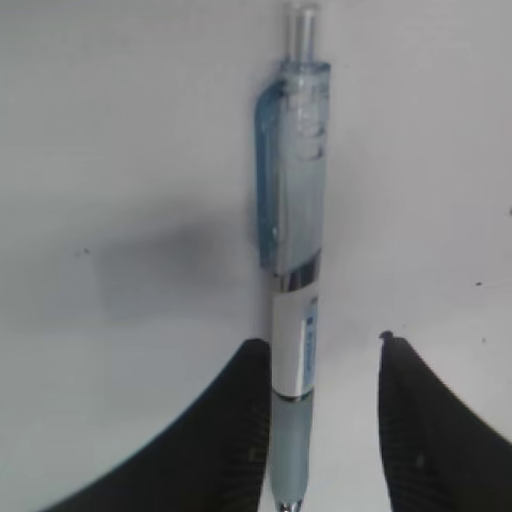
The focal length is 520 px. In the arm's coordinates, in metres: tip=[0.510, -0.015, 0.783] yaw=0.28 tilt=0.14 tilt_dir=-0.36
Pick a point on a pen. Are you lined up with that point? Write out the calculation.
Pen: at (291, 277)
Going straight down, the gripper lands at: (319, 338)
Error right in the image ≈ -0.007 m
Error up in the image ≈ 0.019 m
Image right, in the arm's axes = (cos(yaw), sin(yaw)) = (cos(0.28), sin(0.28)) = (0.961, 0.276)
Image up, in the arm's axes = (-sin(yaw), cos(yaw)) = (-0.276, 0.961)
Move = error right × image right + error up × image up = -0.007 × (0.961, 0.276) + 0.019 × (-0.276, 0.961) = (-0.012, 0.016) m
Goal = tip + move = (0.510, -0.015) + (-0.012, 0.016) = (0.498, 0.001) m
Length of the move = √((-0.012)² + 0.016²) = 0.02000 m
Lined up (within 0.02 m)? 0.02000 ≥ 0.02, so no
